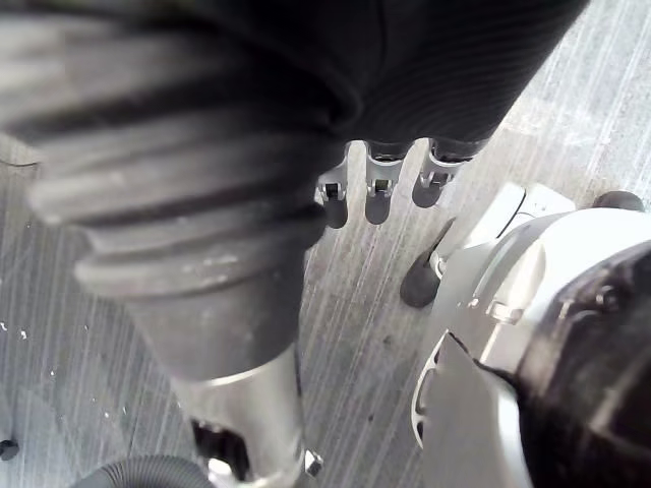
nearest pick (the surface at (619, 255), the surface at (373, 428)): the surface at (619, 255)
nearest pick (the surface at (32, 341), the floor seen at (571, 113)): the floor seen at (571, 113)
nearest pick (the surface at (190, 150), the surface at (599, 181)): the surface at (190, 150)
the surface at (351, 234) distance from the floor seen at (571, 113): 40.8 centimeters
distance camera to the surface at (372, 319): 57.3 centimeters
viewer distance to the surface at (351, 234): 57.9 centimeters
